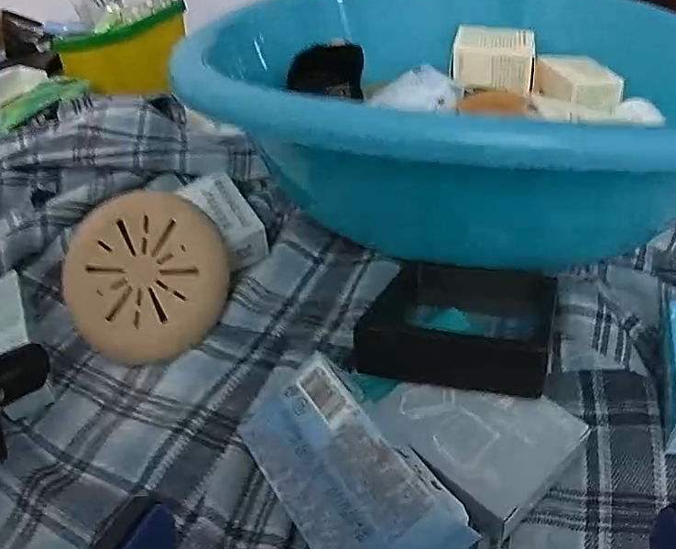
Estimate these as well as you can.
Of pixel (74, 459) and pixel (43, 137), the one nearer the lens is pixel (74, 459).
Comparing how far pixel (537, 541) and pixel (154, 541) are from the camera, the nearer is pixel (154, 541).
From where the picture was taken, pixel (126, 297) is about 24.6 cm away.
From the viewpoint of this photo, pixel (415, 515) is 14.3 cm away.
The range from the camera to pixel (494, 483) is 16.4 cm.
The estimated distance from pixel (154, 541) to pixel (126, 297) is 16.6 cm.
